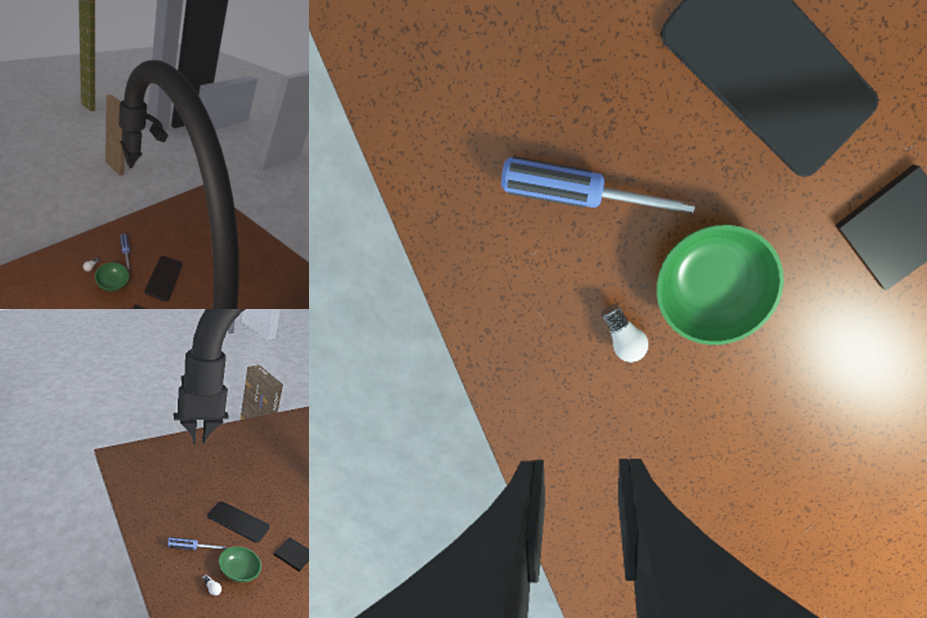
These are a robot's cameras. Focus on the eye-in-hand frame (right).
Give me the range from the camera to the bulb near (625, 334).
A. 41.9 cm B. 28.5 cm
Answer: A. 41.9 cm
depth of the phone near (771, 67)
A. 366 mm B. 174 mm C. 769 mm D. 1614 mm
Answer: A. 366 mm
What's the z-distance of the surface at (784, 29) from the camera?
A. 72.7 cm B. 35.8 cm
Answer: B. 35.8 cm
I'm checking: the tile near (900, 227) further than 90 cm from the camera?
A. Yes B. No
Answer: B. No
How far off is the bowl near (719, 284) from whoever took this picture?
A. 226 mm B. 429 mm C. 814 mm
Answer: B. 429 mm
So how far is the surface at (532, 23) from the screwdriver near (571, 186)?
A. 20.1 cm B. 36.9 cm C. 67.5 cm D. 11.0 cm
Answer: D. 11.0 cm
